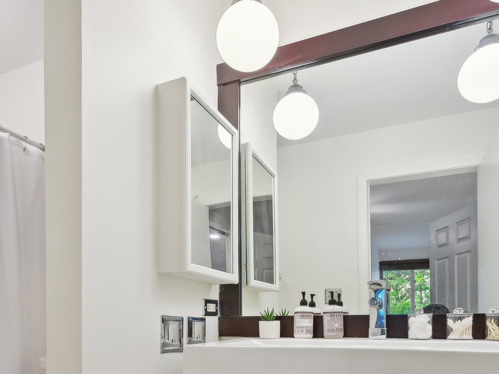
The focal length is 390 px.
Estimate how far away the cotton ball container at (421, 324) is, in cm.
129.0
